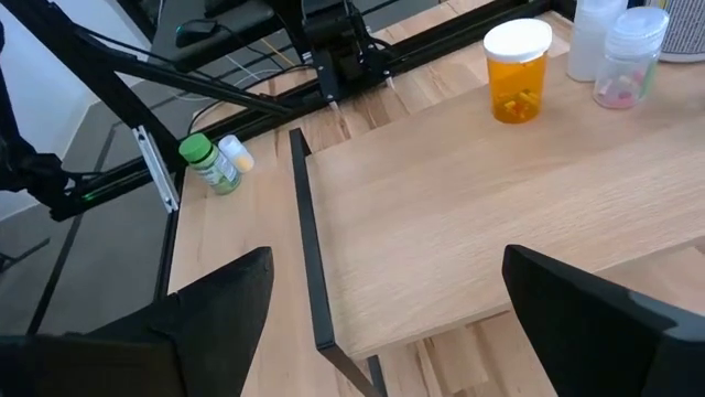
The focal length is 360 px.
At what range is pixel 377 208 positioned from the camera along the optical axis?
282 millimetres

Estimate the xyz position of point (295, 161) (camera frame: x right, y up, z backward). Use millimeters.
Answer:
(-53, 31, -298)

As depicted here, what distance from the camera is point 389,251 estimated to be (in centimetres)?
25.4

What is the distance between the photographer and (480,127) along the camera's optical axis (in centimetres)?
30.0

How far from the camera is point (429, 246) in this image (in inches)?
9.73

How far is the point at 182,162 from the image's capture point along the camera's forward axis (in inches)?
26.45

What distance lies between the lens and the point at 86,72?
1.700 feet

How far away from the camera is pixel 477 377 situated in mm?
316

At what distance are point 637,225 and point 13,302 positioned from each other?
2.724 m

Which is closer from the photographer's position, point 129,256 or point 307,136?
point 307,136

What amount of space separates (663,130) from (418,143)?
17.3cm

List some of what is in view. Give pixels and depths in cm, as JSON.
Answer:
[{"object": "orange bottle", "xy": [518, 72], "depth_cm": 25.3}]

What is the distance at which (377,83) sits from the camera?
0.629 metres

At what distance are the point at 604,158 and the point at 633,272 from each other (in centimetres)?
15.4

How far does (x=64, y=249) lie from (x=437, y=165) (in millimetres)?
2533

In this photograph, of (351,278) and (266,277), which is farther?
(351,278)

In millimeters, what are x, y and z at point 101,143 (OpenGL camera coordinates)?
(-2013, 429, -2762)

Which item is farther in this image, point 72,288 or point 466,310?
point 72,288
